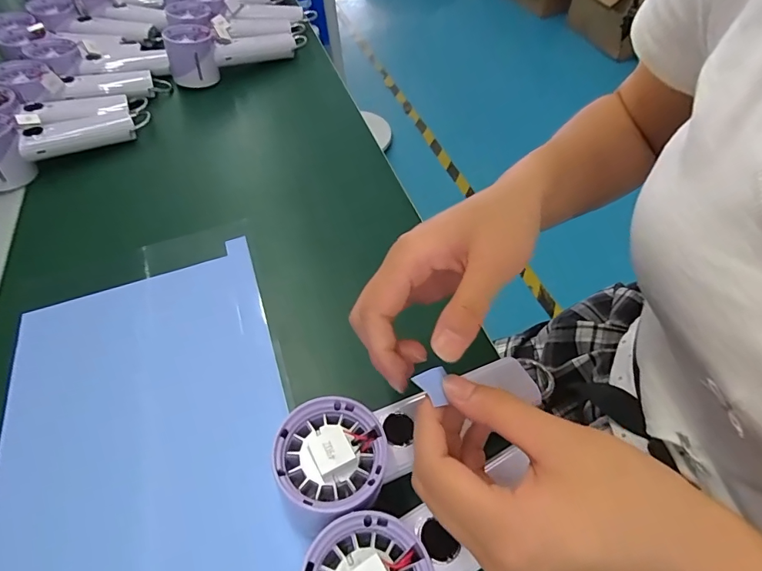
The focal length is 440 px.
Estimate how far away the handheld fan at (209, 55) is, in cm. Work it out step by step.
Endpoints: (163, 41), (306, 41)
Physical span ≈ 20.8 cm
Span in pixels = 306 − 163 = 143 px
Depth = focal length × physical span ÷ span in pixels = 440 × 20.8 ÷ 143 = 64.0 cm
